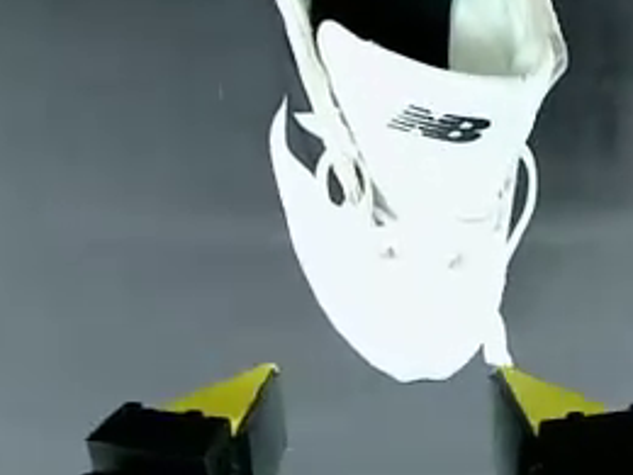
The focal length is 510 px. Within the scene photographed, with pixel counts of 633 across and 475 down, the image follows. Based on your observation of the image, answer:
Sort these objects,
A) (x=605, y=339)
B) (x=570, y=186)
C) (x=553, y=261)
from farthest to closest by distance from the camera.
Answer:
(x=605, y=339) → (x=553, y=261) → (x=570, y=186)

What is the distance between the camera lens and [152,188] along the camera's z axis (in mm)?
272

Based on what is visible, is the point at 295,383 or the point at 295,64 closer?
the point at 295,64

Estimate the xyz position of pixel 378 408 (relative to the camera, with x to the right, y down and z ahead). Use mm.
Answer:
(39, 115, 329)

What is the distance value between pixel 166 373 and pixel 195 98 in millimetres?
190

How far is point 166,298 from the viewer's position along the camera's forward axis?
0.304m

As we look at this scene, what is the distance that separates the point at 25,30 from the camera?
0.237 meters

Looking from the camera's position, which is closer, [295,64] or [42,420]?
[295,64]

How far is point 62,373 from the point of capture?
353mm

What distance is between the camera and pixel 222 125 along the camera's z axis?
9.89 inches

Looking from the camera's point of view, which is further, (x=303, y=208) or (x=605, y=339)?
(x=605, y=339)

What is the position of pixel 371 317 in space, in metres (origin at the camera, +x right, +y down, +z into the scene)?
(0.024, 0.036, 0.225)

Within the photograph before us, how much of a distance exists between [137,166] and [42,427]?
28.9cm

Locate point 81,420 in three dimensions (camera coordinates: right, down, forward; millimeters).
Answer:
(-198, 154, 376)

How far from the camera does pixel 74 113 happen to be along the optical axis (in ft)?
0.841

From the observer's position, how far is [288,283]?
28.9cm

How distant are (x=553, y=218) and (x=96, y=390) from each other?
0.339 metres

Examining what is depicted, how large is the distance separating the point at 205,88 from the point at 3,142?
0.142m

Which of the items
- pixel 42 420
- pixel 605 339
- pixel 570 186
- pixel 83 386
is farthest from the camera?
pixel 42 420

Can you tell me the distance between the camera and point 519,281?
0.276 meters

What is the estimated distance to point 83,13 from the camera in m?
0.231

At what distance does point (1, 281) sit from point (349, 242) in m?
0.271

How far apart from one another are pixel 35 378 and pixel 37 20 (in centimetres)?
27.3
